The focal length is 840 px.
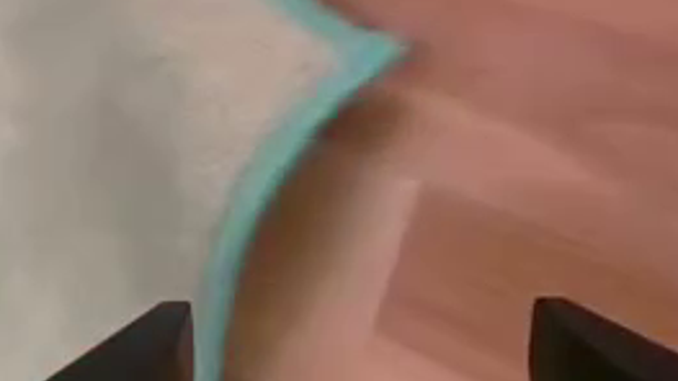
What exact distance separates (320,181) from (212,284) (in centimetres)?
3.5

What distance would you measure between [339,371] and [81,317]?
70mm

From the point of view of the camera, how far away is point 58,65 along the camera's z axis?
0.197m

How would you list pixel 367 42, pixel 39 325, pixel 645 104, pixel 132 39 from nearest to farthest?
pixel 645 104, pixel 367 42, pixel 132 39, pixel 39 325

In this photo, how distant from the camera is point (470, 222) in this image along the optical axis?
15.7 centimetres

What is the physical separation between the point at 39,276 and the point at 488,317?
0.114 meters

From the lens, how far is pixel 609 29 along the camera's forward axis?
144 millimetres

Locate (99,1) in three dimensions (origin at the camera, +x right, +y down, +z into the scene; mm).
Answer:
(-56, -44, 190)

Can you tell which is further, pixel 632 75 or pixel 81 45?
pixel 81 45

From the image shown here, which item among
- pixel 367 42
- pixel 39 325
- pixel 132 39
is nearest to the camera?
pixel 367 42

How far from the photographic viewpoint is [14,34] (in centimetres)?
20.3

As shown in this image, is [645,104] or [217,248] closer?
[645,104]

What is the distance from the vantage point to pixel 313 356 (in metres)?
0.174

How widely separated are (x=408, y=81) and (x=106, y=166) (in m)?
0.077

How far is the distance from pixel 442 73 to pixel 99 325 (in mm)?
104

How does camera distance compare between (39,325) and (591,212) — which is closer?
(591,212)

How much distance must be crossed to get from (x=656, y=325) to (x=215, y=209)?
0.298 feet

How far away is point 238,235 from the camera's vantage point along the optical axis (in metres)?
0.178

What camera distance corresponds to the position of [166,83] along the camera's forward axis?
18.4 cm

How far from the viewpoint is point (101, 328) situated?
0.199 m

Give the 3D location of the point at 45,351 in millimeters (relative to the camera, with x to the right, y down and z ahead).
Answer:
(-75, 41, 208)

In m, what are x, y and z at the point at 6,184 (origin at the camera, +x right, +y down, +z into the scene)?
(-0.085, -0.002, 0.209)

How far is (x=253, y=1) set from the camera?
17.3cm
